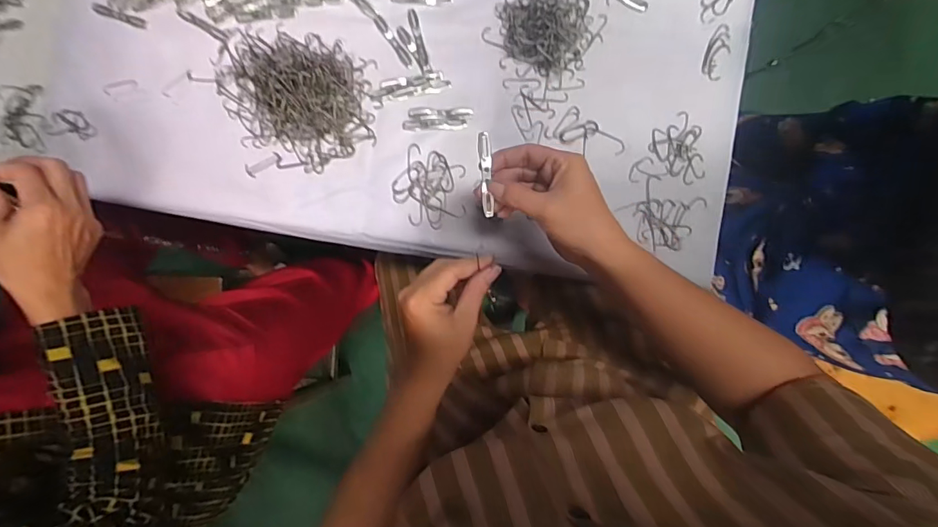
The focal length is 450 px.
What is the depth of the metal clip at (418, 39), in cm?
50.1
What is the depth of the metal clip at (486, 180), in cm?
38.2
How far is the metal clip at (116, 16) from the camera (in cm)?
52.0
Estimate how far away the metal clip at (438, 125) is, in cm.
49.8
